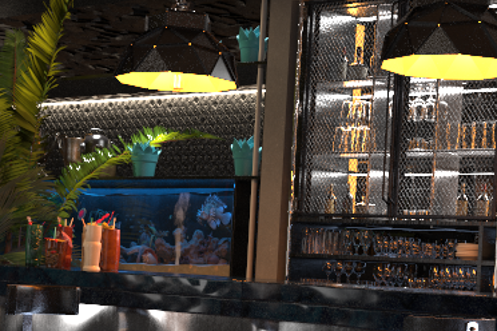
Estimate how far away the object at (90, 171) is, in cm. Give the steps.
Opposite edges: (63, 170), (116, 169)
Actual size ≈ 43.7 cm
Size in pixels = √((116 − 63)² + (170 − 169)²) = 53 px
Focal length ≈ 1180 px
Distance from the camera = focal length × actual size ÷ size in pixels = 1180 × 43.7 ÷ 53 = 972.9 cm
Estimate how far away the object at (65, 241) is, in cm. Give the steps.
Opposite edges: (65, 219), (64, 269)
Actual size ≈ 24.3 cm
Size in pixels = √((65 − 64)² + (269 − 219)²) = 50 px
Distance from the camera = focal length × actual size ÷ size in pixels = 1180 × 24.3 ÷ 50 = 573.5 cm
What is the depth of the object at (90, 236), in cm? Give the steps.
Opposite edges: (84, 209), (85, 270)
Actual size ≈ 29.9 cm
Size in pixels = √((85 − 84)² + (270 − 209)²) = 61 px
Distance from the camera = focal length × actual size ÷ size in pixels = 1180 × 29.9 ÷ 61 = 578.4 cm
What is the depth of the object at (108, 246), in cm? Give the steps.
Opposite edges: (111, 213), (109, 271)
Actual size ≈ 27.4 cm
Size in pixels = √((111 − 109)² + (271 − 213)²) = 58 px
Distance from the camera = focal length × actual size ÷ size in pixels = 1180 × 27.4 ÷ 58 = 557.4 cm
